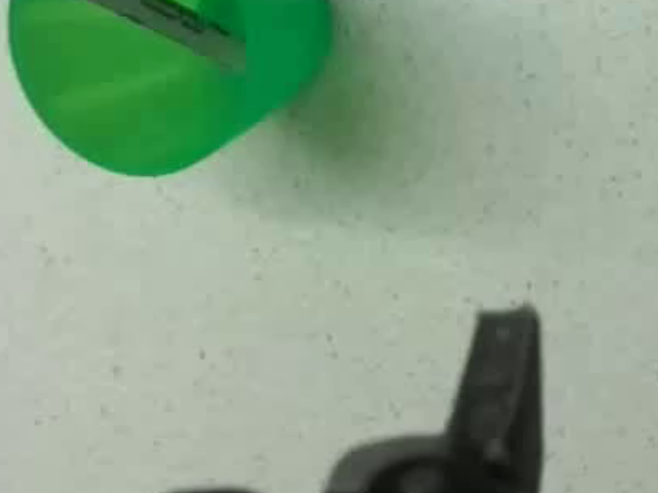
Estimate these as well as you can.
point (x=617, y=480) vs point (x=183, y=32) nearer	Point (x=183, y=32).
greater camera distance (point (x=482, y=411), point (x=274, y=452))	Point (x=274, y=452).
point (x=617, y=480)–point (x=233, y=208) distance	17.1 cm.
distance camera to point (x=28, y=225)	50.1 cm.
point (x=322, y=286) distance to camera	45.4 cm.
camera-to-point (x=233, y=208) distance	46.1 cm.
